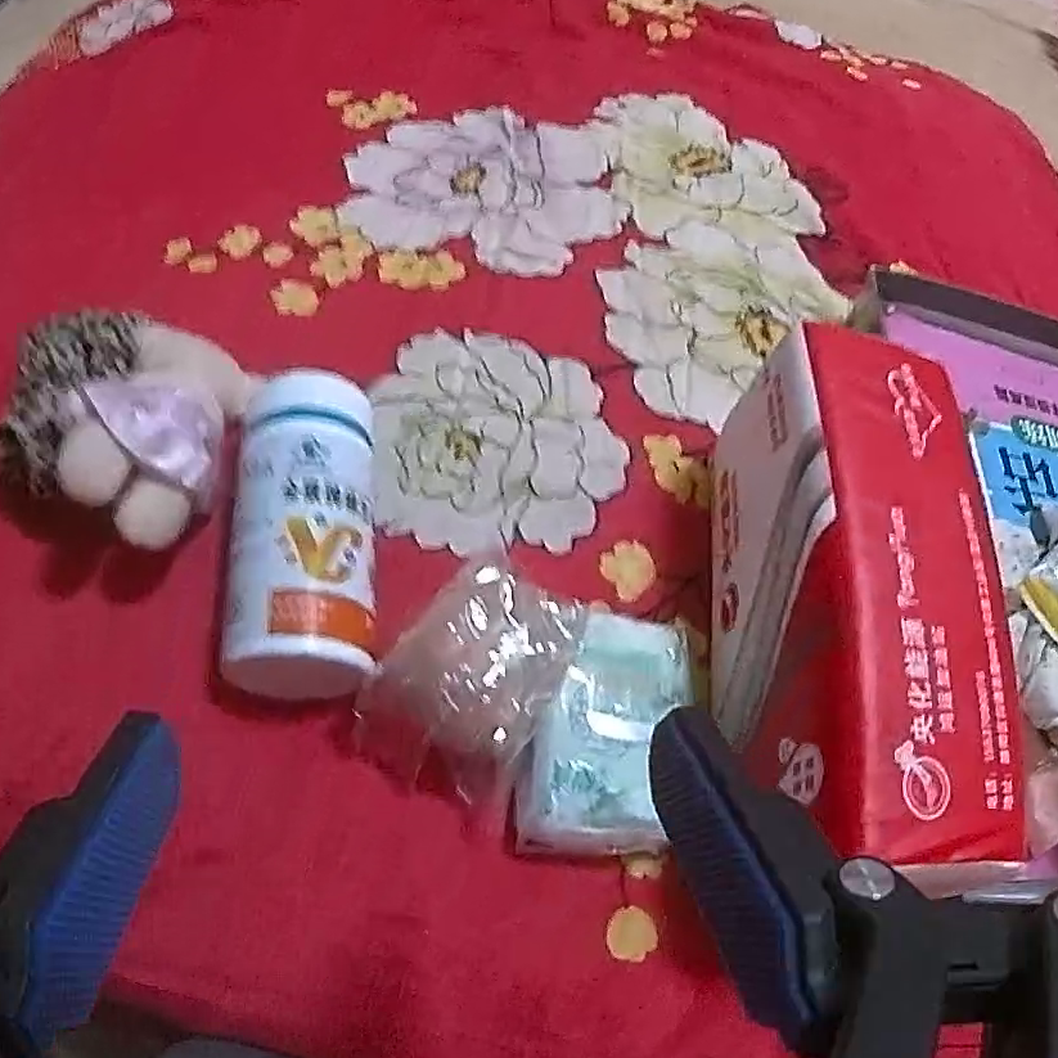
the red floral blanket at [494, 39] vs the plush hedgehog at [115, 437], which is further away
Tell me briefly.
I think the red floral blanket.
Looking at this photo, what's the depth of the white bottle at [307, 534]? Tell me briefly.
About 24.6 centimeters from the camera.
please estimate depth for the red tissue box at [879, 591]
Tell me briefly.
About 18.4 centimeters from the camera.
How long do you think the white bottle at [307, 534] is? Tell me briefly.
I'd put the white bottle at [307, 534] at 11.7 centimeters.
Can you tell whether the white bottle at [307, 534] is broader than 10 centimeters? Return a boolean.
False
